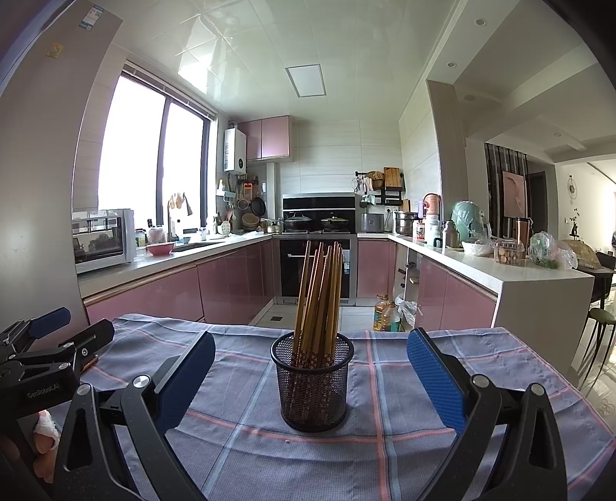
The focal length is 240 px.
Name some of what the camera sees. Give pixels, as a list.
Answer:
- black mesh cup (313, 385)
- white counter (531, 278)

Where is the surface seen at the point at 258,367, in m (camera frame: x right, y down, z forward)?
(-0.081, 0.162, 0.351)

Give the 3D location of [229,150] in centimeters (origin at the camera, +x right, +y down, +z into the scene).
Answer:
(-91.1, -132.3, 236.3)

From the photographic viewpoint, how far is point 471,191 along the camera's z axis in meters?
2.625

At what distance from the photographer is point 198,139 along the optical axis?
83.08 inches

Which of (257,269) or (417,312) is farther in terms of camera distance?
(257,269)

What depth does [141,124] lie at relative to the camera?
124.0 centimetres

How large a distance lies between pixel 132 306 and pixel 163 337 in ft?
1.536

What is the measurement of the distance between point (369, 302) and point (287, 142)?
2109 millimetres

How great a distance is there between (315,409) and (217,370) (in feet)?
0.633

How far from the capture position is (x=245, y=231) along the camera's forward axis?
286.6cm

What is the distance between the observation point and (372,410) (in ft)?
0.814

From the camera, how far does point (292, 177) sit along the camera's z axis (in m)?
2.920

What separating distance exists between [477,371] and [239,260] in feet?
5.641

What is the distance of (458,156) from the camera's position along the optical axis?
1465 mm

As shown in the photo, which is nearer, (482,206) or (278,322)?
(278,322)

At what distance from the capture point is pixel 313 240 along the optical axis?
2.468 metres
